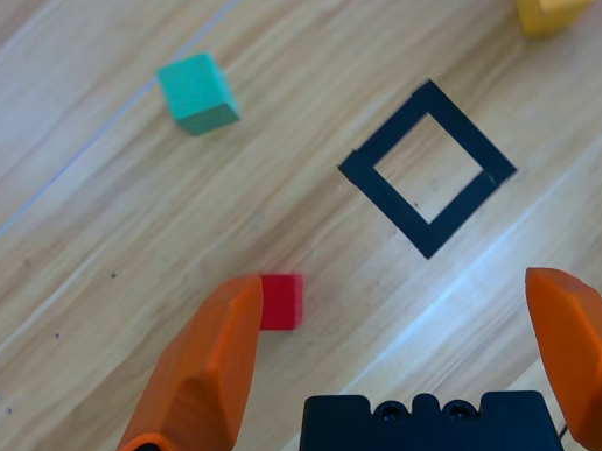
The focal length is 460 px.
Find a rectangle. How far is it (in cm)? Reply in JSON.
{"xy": [385, 209], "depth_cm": 36.6}
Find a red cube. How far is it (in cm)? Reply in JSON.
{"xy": [280, 301], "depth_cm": 32.5}
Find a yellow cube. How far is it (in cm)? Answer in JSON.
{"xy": [553, 1], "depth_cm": 32.5}
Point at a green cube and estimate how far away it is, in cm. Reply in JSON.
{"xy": [198, 93], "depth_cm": 32.4}
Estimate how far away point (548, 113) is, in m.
0.366
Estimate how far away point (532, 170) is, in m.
0.366
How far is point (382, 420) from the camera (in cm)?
7.8
